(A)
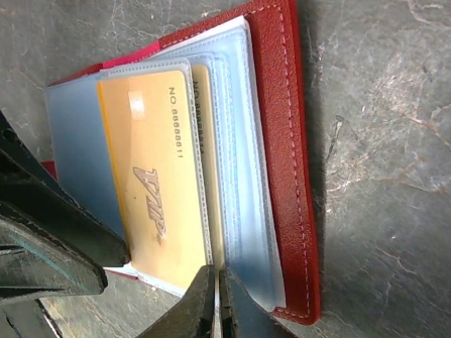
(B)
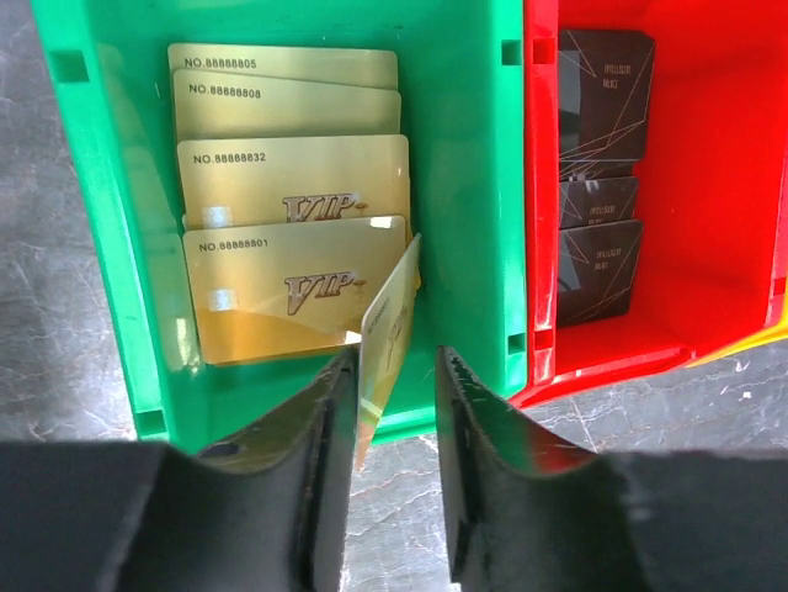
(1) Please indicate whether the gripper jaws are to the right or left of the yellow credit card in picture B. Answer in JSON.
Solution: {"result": "right"}
